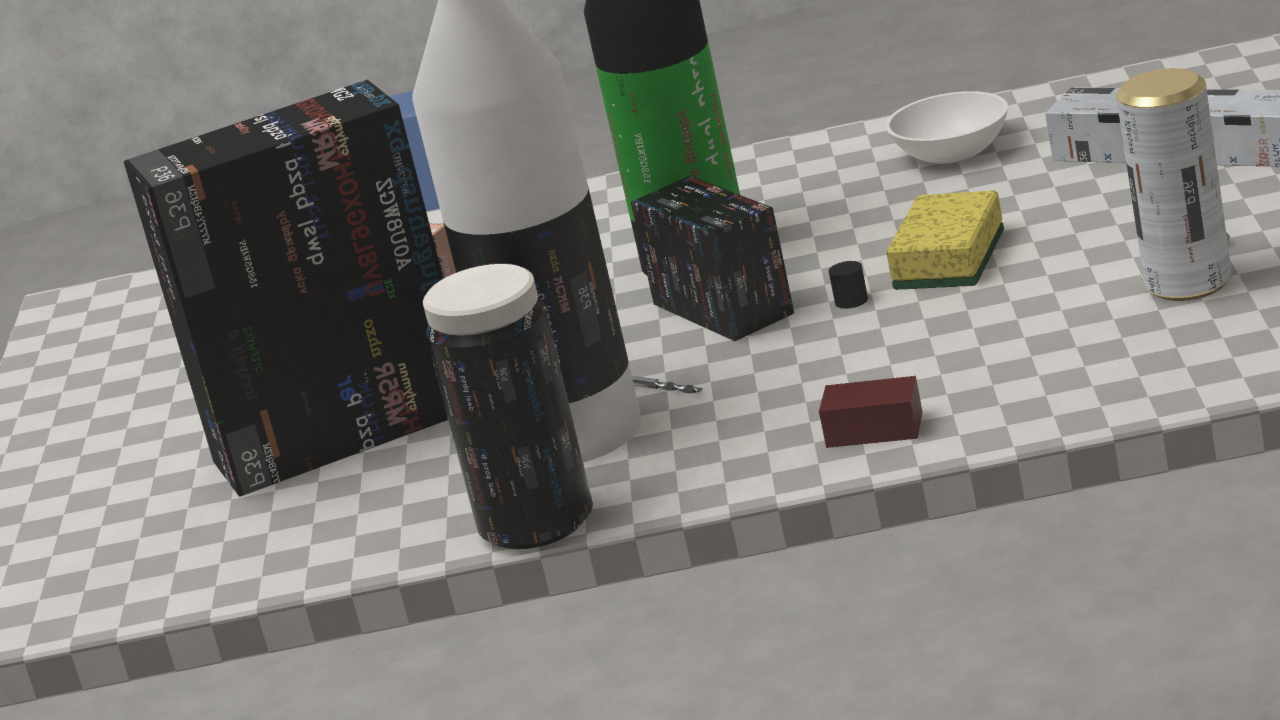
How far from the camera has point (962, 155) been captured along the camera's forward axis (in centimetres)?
210.4

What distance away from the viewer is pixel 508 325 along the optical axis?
1.678 m

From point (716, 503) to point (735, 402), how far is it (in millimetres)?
127

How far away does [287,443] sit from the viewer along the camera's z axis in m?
1.873

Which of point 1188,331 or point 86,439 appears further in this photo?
point 86,439

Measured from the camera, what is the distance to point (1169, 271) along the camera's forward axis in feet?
6.030

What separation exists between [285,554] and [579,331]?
217mm

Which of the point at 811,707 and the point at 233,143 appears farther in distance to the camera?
the point at 811,707

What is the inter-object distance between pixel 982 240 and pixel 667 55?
235 mm

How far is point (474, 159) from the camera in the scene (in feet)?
5.700

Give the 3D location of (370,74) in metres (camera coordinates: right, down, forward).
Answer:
(-0.402, -0.426, 4.532)

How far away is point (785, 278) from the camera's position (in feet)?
6.352

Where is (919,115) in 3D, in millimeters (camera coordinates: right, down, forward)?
(199, -174, 2160)

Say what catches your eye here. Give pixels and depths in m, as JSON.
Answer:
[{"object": "sponge", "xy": [945, 240], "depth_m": 1.931}, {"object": "cap", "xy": [848, 284], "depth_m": 1.930}]

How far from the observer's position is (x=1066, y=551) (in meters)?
3.005

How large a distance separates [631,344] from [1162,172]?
0.364m

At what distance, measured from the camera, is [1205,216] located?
1.823m
